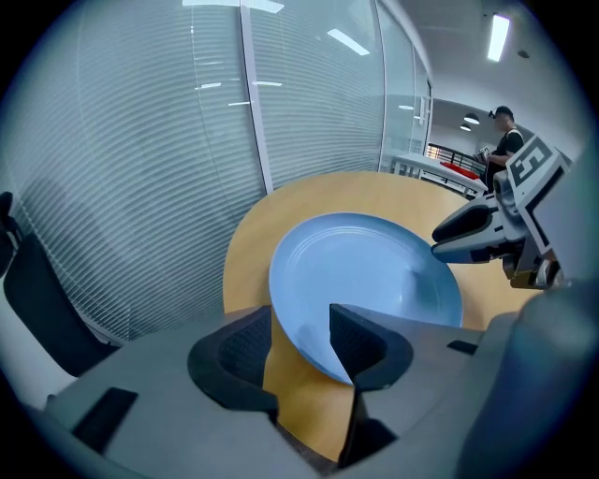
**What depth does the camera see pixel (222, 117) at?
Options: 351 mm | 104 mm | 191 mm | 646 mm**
351 mm

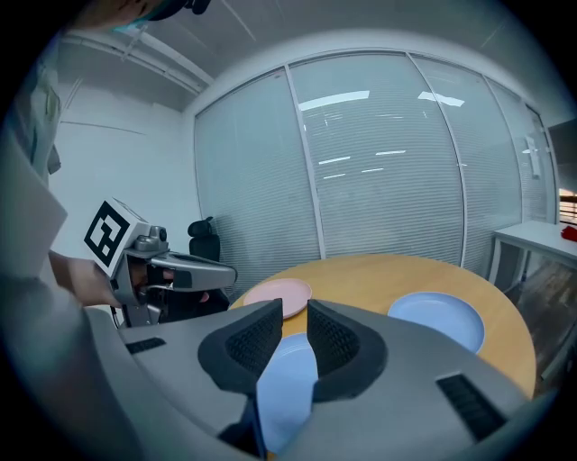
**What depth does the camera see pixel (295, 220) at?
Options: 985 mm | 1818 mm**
985 mm

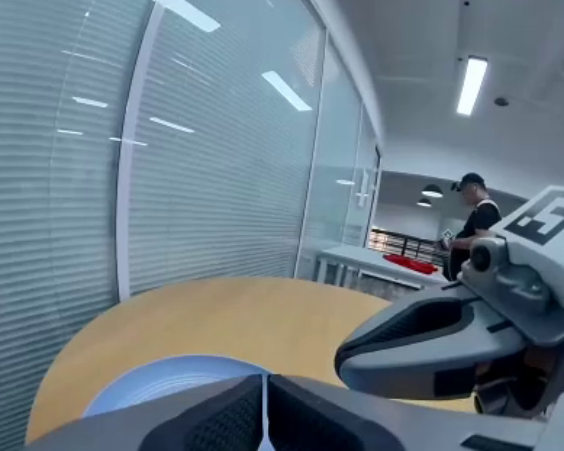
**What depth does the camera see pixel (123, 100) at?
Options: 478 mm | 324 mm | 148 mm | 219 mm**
478 mm

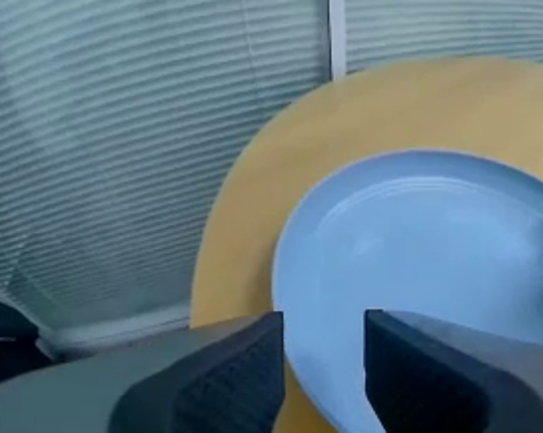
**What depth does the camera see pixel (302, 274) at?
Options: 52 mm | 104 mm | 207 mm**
207 mm

